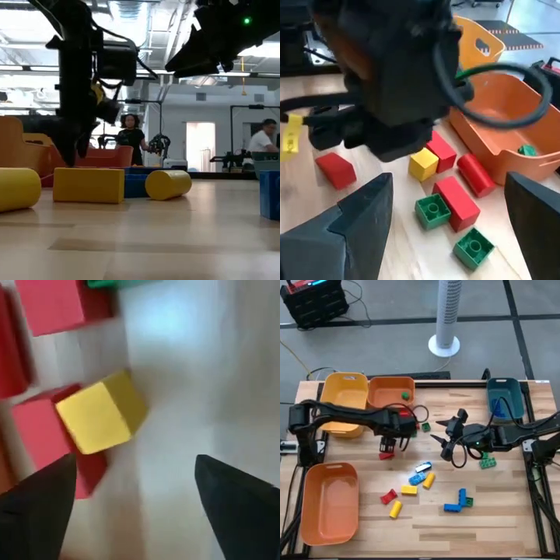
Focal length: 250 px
Give the along-axis distance from the fingertip plane to the yellow block at <97, 416>. [cm]
1.5 centimeters
Determine the vertical component, in the gripper camera image, of the yellow block at <97, 416>'s offset from the gripper's pointing line. [cm]
up by 1.8 centimeters
Align with the yellow block at <97, 416>: left or right?
left
